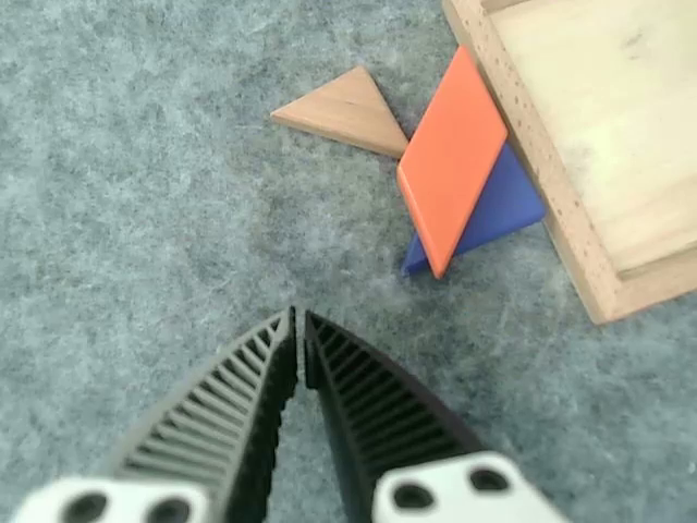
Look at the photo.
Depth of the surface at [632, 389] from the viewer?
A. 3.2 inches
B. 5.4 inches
B. 5.4 inches
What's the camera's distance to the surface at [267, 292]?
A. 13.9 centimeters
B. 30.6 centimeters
A. 13.9 centimeters
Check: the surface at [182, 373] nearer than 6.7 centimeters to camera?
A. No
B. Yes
A. No
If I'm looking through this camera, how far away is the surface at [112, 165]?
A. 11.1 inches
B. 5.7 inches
B. 5.7 inches
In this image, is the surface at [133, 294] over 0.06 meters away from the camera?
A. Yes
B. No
A. Yes
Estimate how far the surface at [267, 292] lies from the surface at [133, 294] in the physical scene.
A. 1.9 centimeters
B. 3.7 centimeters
B. 3.7 centimeters
